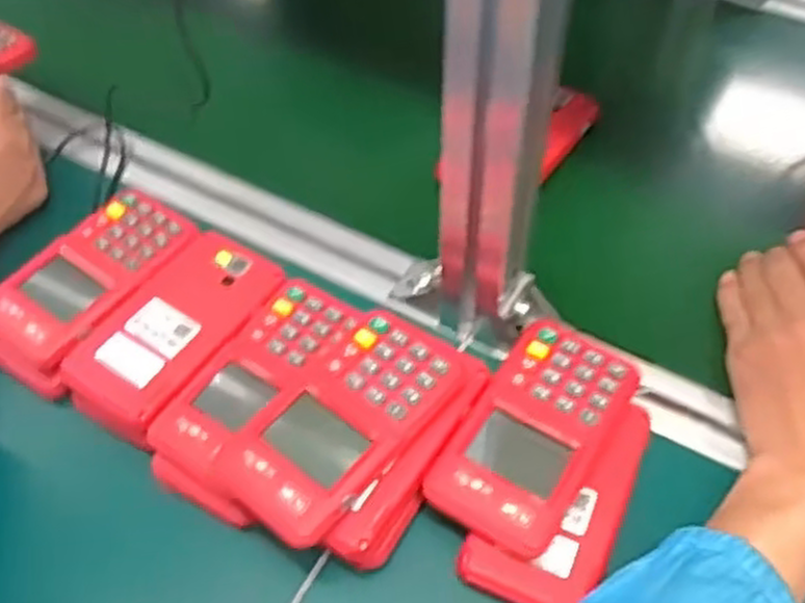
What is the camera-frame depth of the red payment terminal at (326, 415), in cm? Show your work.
Edges: (426, 333), (255, 517)
True span across the line of sight: about 13.4 cm
Span in pixels = sqrt((426 - 255)^2 + (517 - 333)^2) = 251 px
Focal length: about 820 px
Depth = focal length * true span / span in pixels = 820 * 13.4 / 251 = 43.8 cm
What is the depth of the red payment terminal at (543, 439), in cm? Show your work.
Edges: (580, 334), (469, 530)
True span across the line of sight: about 12.2 cm
Span in pixels = sqrt((580 - 469)^2 + (530 - 334)^2) = 225 px
Depth = focal length * true span / span in pixels = 820 * 12.2 / 225 = 44.5 cm
